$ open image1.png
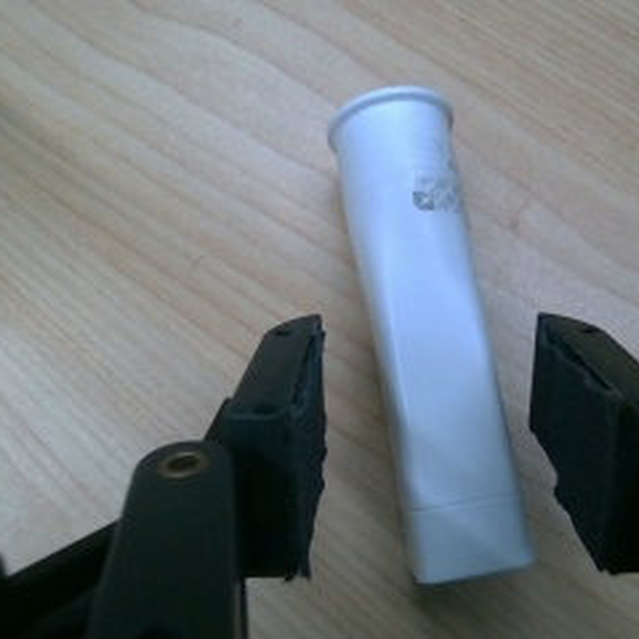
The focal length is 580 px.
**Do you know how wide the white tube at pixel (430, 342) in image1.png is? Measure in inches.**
0.8

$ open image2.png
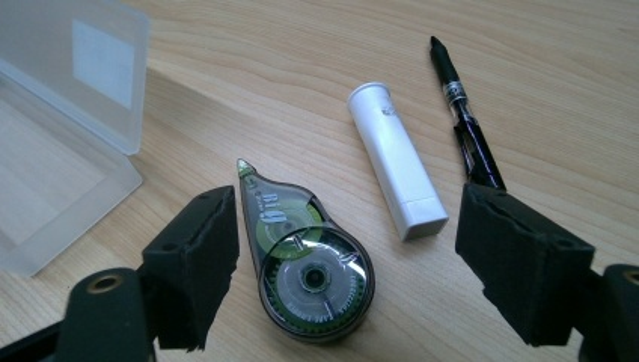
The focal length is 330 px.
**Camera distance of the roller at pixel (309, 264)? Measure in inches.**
5.5

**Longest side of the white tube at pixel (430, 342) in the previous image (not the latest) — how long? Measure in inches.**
3.4

